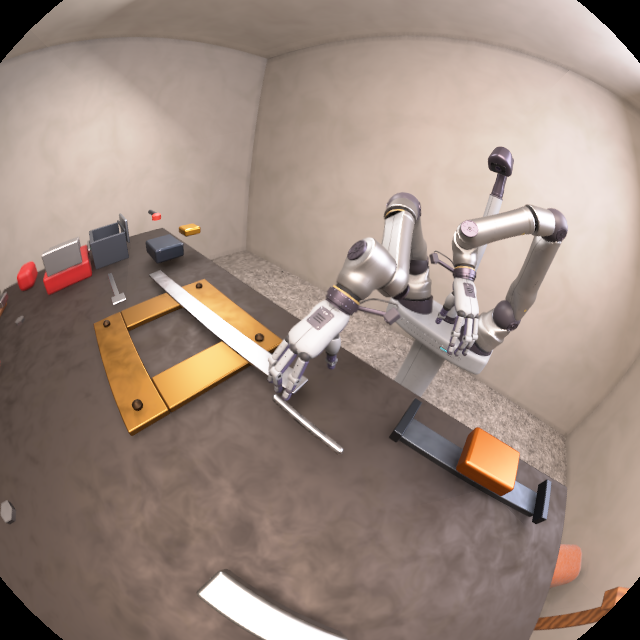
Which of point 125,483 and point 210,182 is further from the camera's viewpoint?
point 210,182

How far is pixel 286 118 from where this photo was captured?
200.2cm

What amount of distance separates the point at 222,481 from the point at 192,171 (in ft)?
9.28

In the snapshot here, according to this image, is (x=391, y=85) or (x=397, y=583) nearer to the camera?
(x=397, y=583)

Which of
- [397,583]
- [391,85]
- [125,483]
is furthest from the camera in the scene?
[391,85]

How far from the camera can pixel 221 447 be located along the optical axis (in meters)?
0.38

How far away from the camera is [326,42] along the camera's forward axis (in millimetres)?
1294

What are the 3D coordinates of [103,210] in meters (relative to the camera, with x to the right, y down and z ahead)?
(-2.043, -1.033, 1.533)

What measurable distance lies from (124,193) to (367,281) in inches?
101.37

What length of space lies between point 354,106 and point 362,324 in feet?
6.57

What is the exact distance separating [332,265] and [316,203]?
647mm

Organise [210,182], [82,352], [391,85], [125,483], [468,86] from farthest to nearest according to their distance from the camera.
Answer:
[210,182] → [391,85] → [468,86] → [82,352] → [125,483]

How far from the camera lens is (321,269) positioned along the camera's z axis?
2.54 metres

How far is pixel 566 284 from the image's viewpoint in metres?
1.10

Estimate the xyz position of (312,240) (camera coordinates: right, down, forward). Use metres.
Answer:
(-0.078, -0.822, 2.467)

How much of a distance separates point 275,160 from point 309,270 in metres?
1.34

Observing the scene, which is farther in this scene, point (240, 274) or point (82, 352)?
point (240, 274)

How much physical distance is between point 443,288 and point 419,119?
4.461 feet

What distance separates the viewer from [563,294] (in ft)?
3.73

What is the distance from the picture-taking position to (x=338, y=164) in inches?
75.62

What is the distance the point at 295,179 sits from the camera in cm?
228.1

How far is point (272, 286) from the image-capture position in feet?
8.36

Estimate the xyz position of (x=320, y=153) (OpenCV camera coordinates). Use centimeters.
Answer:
(0.5, -157.5, 197.6)
